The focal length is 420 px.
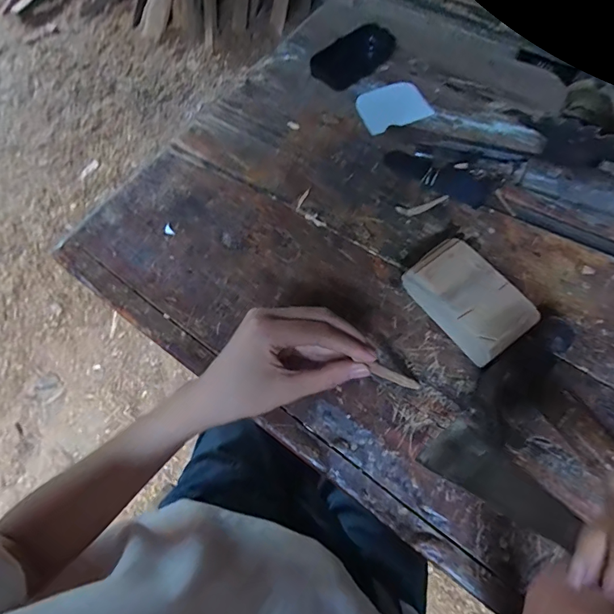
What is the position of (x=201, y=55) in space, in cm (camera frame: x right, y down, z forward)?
(-46.1, -109.9, 181.6)

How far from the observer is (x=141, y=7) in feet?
6.218

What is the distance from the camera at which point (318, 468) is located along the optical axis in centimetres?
33.5

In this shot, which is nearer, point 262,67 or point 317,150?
point 317,150

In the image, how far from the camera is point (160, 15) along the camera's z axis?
186.3 centimetres

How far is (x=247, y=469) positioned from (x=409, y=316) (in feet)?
1.087

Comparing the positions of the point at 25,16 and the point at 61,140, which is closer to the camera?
the point at 61,140

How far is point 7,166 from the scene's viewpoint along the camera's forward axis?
1607mm

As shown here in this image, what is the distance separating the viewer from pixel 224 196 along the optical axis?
440 mm

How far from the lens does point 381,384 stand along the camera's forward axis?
1.164ft

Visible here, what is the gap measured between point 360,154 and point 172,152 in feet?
0.689

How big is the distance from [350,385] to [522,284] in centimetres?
19.2

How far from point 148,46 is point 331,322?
210.1 cm

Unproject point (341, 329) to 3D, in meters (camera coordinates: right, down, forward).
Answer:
(0.025, 0.016, 0.297)

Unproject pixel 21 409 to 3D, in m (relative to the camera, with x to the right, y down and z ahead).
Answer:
(-0.844, 0.303, 1.228)

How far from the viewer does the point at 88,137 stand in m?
1.657

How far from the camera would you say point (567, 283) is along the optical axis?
393 millimetres

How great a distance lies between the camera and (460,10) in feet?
2.381

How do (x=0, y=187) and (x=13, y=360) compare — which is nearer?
(x=13, y=360)

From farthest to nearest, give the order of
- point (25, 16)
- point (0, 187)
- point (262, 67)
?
point (25, 16)
point (0, 187)
point (262, 67)

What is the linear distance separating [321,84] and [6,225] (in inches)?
55.90

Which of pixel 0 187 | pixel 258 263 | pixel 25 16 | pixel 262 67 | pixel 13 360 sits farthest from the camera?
pixel 25 16

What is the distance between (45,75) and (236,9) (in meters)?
0.897
